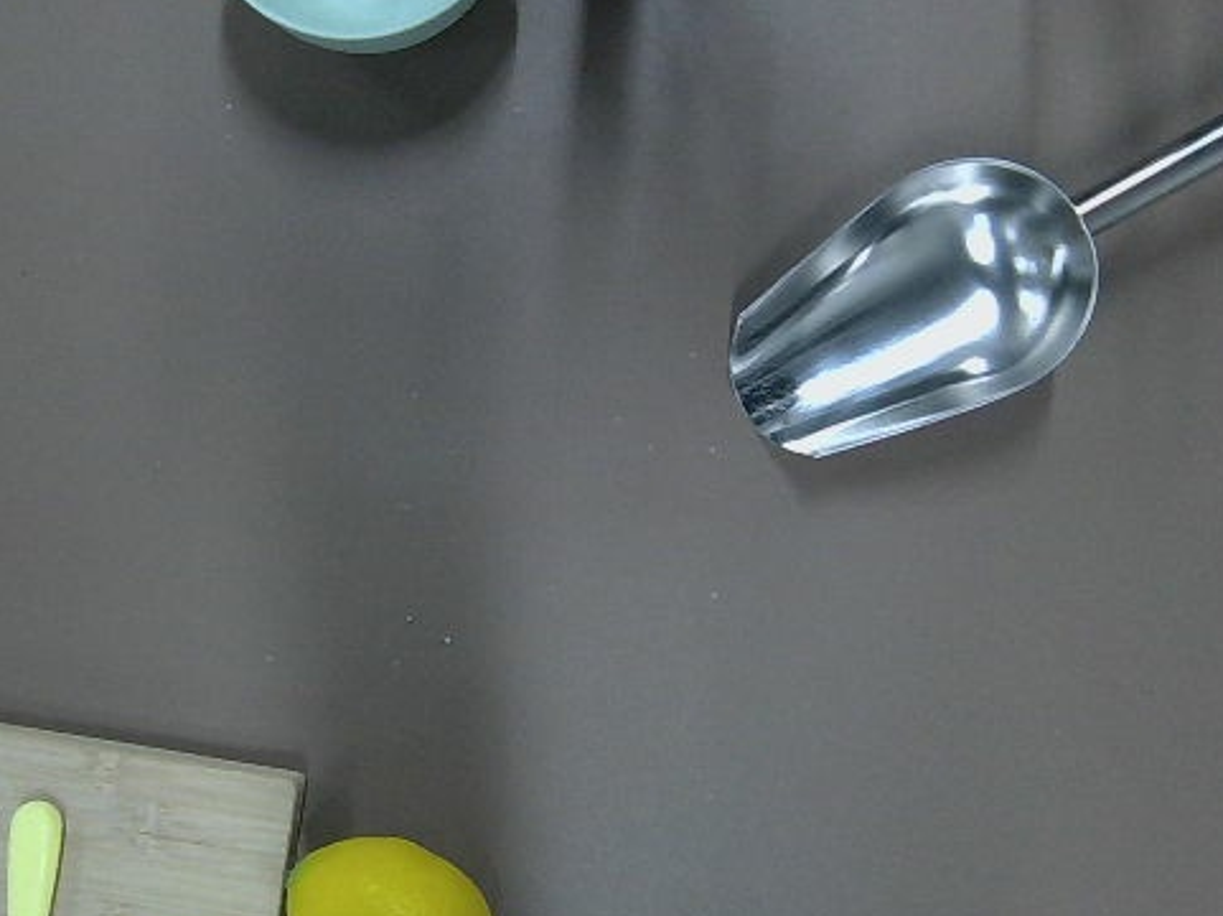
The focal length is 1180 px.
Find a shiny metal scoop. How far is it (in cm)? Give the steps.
Pixel: (952, 296)
Opposite edges: (977, 159), (1070, 346)
Size in the image = √((1070 − 977)² + (346 − 159)²) = 209 px
Actual size ≈ 8.4 cm
Distance = focal length × actual size / size in the image = 1180 × 8.4 / 209 = 47.4 cm
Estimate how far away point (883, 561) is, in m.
0.508
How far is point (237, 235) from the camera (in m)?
0.535
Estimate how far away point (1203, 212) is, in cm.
50.7
